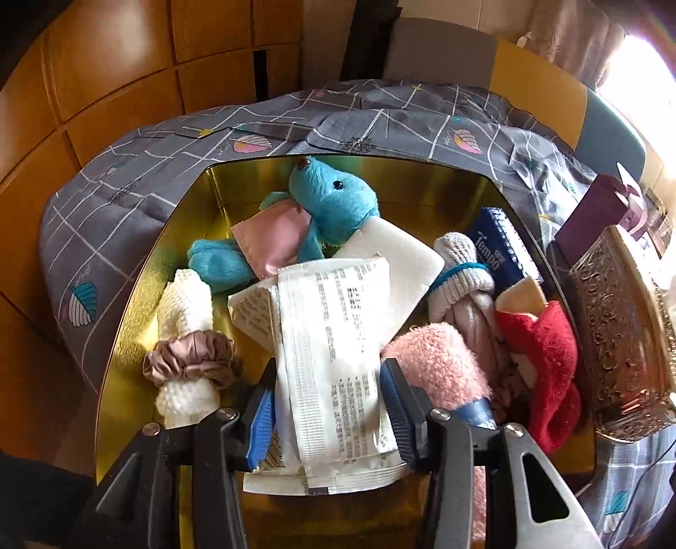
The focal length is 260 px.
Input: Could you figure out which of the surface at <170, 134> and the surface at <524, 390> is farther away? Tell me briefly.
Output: The surface at <170, 134>, I'd say.
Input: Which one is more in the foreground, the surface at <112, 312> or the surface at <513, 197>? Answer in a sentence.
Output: The surface at <112, 312> is in front.
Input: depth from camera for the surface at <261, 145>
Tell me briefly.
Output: Roughly 33.2 centimeters from the viewpoint.
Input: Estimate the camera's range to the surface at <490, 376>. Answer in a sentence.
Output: Its depth is about 12.5 centimeters.
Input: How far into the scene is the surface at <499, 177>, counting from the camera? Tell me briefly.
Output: Approximately 31.4 centimeters.
